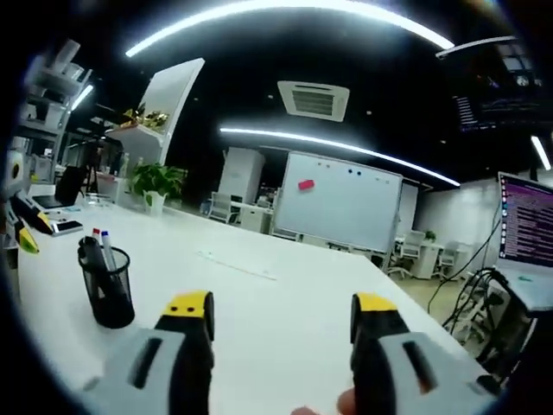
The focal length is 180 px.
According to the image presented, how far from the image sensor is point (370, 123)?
110.17 inches

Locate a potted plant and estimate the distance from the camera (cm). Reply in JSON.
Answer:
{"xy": [157, 182], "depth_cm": 83.8}

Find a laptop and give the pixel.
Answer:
[526, 235]

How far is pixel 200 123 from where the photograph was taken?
157.74 inches

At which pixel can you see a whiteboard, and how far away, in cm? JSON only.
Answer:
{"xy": [339, 204], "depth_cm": 126.4}

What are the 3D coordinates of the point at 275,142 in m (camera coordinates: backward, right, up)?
(-5.161, -0.278, 1.948)

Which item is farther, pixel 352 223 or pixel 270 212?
pixel 270 212

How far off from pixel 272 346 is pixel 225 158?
617.5 cm

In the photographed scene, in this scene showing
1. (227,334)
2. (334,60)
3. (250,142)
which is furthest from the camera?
(250,142)

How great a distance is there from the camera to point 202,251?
57.4 cm

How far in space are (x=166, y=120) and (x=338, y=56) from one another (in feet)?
6.270

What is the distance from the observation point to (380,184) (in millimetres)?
1202

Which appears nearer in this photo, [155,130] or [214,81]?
[155,130]

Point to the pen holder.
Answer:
[110,296]

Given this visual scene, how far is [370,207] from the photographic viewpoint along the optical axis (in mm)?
1215

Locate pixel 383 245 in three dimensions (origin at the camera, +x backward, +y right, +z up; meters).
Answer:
(-1.188, 0.729, -0.282)

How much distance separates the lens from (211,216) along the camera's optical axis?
3501 millimetres

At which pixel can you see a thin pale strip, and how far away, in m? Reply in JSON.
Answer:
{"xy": [235, 264], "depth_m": 0.528}

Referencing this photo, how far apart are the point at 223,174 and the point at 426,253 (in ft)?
19.903

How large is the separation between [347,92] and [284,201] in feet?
5.617

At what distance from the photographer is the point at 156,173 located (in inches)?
32.76

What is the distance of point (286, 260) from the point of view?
700 mm
